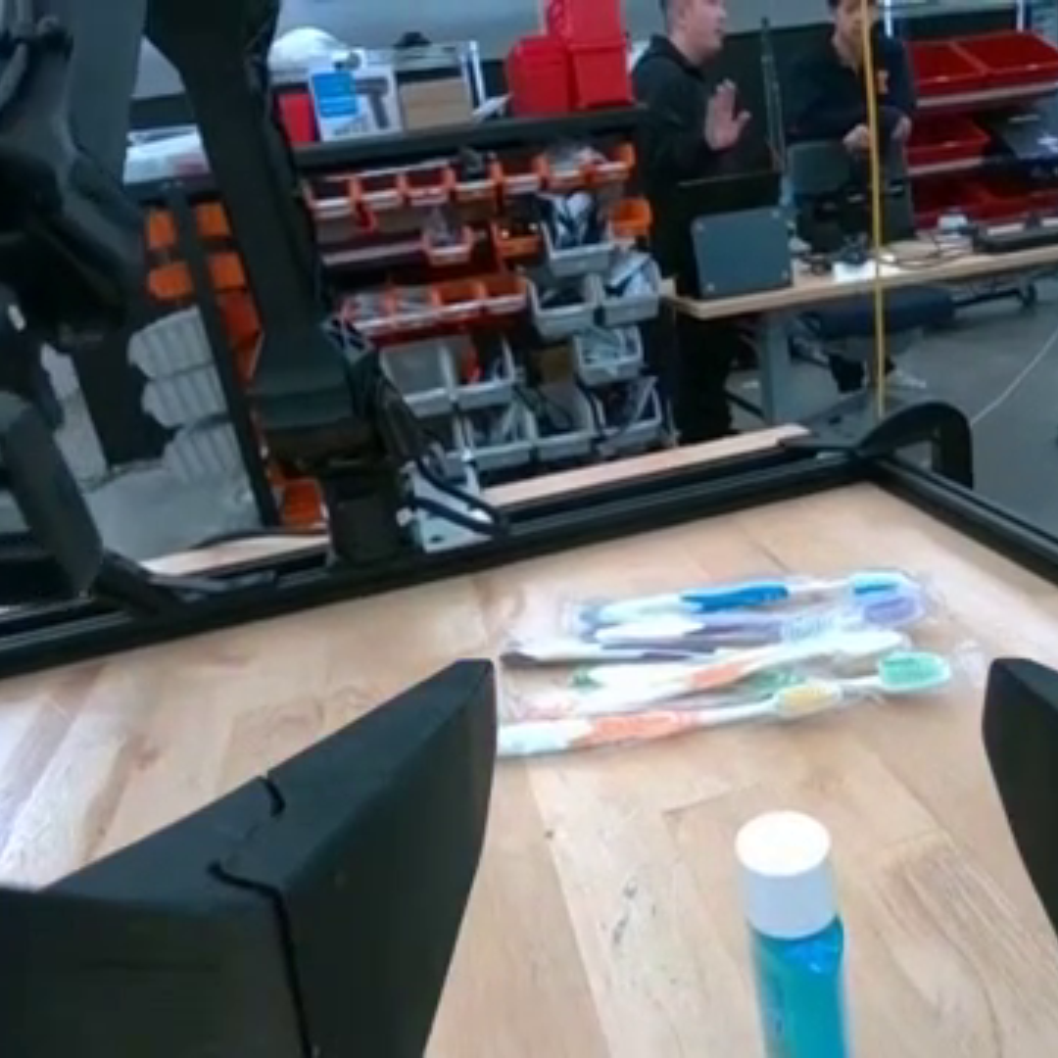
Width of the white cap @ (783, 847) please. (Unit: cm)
2.1 cm

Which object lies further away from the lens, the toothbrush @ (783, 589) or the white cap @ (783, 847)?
the toothbrush

